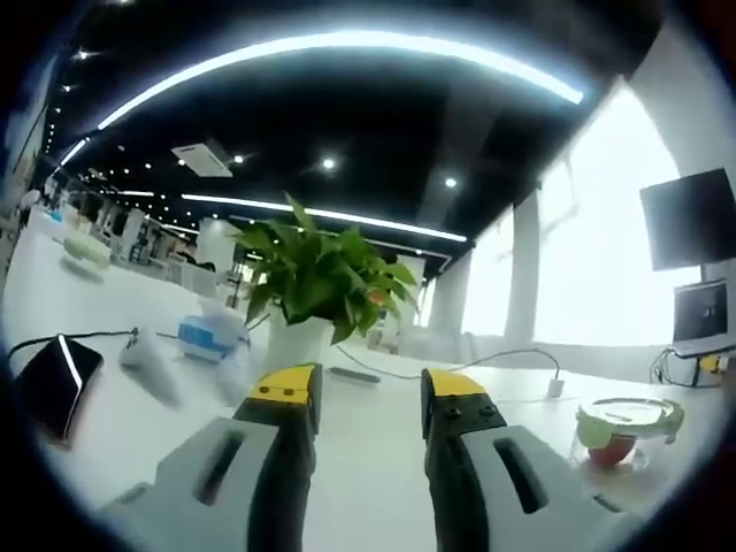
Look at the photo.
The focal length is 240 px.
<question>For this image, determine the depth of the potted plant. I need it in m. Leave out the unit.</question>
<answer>0.36</answer>
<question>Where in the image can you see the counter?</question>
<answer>[368, 443]</answer>
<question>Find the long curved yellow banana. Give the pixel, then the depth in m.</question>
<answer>Not in frame</answer>
